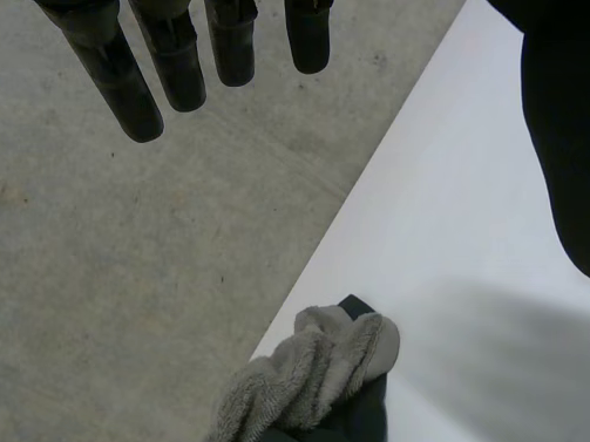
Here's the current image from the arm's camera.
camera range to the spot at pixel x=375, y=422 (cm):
33.5
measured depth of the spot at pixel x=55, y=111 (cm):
62.3
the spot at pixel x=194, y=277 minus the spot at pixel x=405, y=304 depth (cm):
27.6
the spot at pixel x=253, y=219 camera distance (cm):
69.7
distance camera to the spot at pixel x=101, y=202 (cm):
64.1
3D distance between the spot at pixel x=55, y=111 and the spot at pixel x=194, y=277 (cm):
28.4
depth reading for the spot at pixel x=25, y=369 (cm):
62.7
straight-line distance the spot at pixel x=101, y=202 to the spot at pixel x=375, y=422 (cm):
47.9
